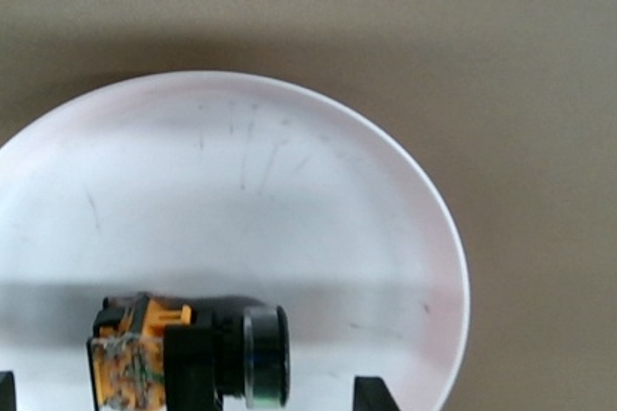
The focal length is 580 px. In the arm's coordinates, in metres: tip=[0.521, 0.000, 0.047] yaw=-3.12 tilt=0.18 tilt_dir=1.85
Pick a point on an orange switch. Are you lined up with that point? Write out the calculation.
Orange switch: pixel (190, 358)
Where the gripper would land: (190, 336)
Error right in the picture: about 0.000 m
Error up in the picture: about -0.006 m
Picture right, in the arm's axes = (cos(yaw), sin(yaw)) = (cos(-3.12), sin(-3.12)) = (-1.000, -0.022)
Picture up, in the arm's axes = (-sin(yaw), cos(yaw)) = (0.022, -1.000)
Move = error right * picture right + error up * picture up = 0.000 * (-1.000, -0.022) + (-0.006) * (0.022, -1.000) = (0.000, 0.006) m
New position = tip + move = (0.521, 0.000) + (0.000, 0.006) = (0.521, 0.006) m
Length of the move = sqrt(0.000^2 + 0.006^2) = 0.006 m
Lined up (within 0.02 m)? 0.006 < 0.02, so yes
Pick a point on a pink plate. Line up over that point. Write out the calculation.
Pink plate: pixel (196, 180)
Where the gripper would land: (190, 336)
Error right in the picture: about 0.003 m
Error up in the picture: about 0.047 m
Picture right, in the arm's axes = (cos(yaw), sin(yaw)) = (cos(-3.12), sin(-3.12)) = (-1.000, -0.022)
Picture up, in the arm's axes = (-sin(yaw), cos(yaw)) = (0.022, -1.000)
Move = error right * picture right + error up * picture up = 0.003 * (-1.000, -0.022) + 0.047 * (0.022, -1.000) = (-0.002, -0.047) m
New position = tip + move = (0.521, 0.000) + (-0.002, -0.047) = (0.519, -0.047) m
Length of the move = sqrt((-0.002)^2 + (-0.047)^2) = 0.047 m
Lined up to begin with (within 0.02 m)? 0.047 >= 0.02, so no
